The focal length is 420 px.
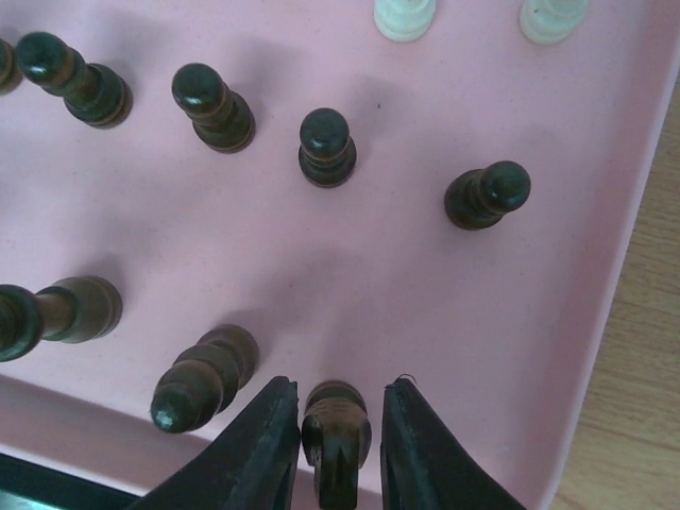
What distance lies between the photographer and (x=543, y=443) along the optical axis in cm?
10.5

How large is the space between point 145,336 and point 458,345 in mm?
85

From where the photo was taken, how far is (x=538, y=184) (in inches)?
4.48

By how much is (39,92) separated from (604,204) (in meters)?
0.157

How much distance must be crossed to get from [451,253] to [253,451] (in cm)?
7.4

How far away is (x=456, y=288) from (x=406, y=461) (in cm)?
5.5

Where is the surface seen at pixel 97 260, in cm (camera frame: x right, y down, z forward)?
(-6.7, 0.2, 11.3)

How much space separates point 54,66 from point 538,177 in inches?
4.74

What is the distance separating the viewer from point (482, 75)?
11.5cm

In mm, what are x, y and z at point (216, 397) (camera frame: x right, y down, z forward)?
(-23, 27, 78)

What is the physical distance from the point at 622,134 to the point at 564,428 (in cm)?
7.8

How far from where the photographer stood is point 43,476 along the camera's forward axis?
9.9cm

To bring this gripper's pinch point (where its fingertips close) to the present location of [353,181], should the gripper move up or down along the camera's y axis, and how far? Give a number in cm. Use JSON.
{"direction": "up", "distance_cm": 5.4}

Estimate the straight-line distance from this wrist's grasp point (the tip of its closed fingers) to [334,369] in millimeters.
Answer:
17

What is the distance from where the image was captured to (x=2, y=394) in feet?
0.359

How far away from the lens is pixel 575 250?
11.2cm

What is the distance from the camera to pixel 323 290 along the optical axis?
0.113 meters

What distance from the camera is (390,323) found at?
113 millimetres

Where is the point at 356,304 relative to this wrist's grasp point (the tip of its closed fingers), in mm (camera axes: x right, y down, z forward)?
(3, -20, 17)

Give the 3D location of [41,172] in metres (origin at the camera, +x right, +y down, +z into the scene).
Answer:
(-0.083, -0.023, 0.114)

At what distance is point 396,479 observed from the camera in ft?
0.261

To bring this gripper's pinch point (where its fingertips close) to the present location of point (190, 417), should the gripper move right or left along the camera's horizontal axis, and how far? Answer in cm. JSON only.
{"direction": "left", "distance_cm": 2.7}
